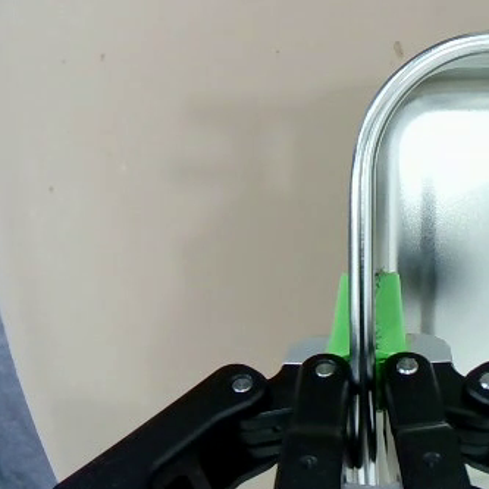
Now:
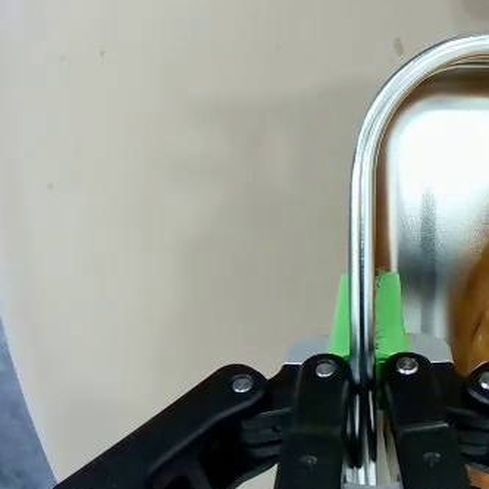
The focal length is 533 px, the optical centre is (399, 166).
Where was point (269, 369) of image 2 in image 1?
[269, 369]
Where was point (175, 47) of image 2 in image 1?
[176, 50]
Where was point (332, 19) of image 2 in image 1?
[333, 22]
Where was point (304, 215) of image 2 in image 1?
[305, 216]
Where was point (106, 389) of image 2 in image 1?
[107, 390]
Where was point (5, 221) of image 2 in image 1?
[6, 222]
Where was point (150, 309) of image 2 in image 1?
[151, 310]
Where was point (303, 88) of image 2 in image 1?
[303, 91]
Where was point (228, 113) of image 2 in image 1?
[229, 116]
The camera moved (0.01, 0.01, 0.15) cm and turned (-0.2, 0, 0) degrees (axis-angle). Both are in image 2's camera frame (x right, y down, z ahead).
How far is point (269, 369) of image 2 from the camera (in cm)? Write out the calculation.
In image 1: (269, 369)
Lens distortion: too large to triangulate
Depth: about 31.4 cm
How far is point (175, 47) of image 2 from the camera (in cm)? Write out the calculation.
In image 1: (176, 50)
Lens distortion: too large to triangulate
Depth: about 30.3 cm
